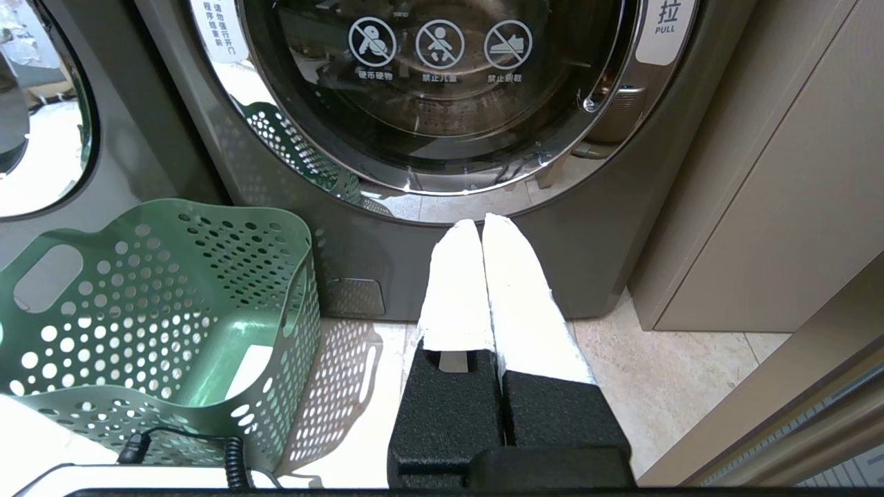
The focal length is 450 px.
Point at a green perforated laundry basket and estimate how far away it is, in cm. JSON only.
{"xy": [188, 297], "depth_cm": 79.1}
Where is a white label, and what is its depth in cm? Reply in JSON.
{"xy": [673, 23], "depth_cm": 45.8}
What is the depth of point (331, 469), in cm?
71.1
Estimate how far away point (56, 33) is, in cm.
50.5
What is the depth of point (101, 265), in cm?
64.4
